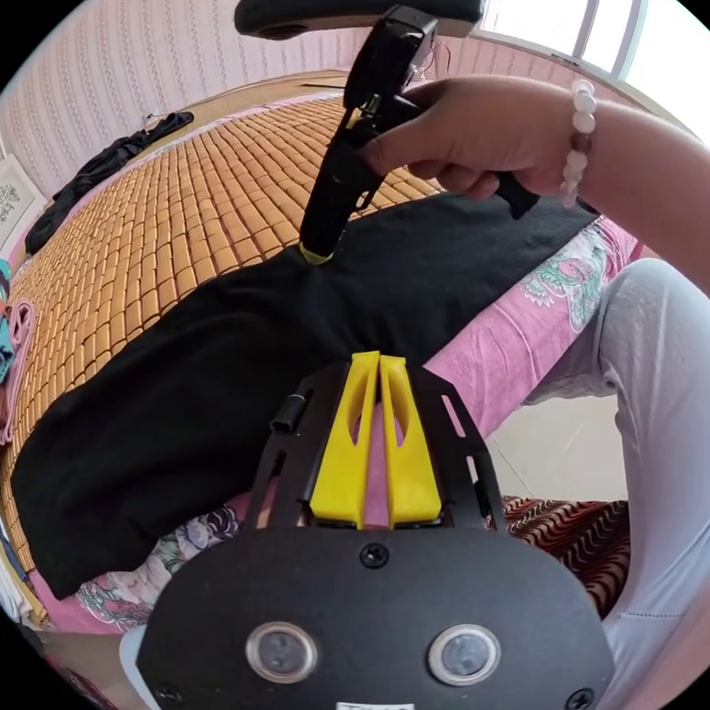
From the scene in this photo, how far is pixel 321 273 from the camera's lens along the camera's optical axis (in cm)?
24.3

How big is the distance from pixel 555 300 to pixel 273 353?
32.8 cm

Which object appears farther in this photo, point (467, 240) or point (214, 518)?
point (467, 240)

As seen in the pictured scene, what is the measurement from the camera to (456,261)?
0.835 feet

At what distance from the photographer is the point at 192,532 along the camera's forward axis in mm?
163

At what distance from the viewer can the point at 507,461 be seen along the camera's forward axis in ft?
2.340

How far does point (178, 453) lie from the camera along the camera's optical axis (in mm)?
178

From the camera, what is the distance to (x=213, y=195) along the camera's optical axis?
36.3 centimetres

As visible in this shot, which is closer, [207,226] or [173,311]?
[173,311]

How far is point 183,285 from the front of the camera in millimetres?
264

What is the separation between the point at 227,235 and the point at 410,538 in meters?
0.375

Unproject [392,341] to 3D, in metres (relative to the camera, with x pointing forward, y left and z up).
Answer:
(0.216, -0.032, 0.012)

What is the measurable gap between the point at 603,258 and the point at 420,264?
0.379 metres

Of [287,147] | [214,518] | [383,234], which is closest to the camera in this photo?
[214,518]

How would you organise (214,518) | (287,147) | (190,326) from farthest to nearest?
(287,147)
(190,326)
(214,518)

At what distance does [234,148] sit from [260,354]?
0.574 metres

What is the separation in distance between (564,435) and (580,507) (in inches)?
24.59

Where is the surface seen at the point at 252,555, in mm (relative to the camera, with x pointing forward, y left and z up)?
(46, 25, -45)

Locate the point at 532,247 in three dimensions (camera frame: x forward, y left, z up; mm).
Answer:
(268, -229, 142)

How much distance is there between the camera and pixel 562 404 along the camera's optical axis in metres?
0.799

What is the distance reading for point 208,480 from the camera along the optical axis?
17.7 cm

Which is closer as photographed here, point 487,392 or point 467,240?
point 487,392

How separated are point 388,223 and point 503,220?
174 millimetres
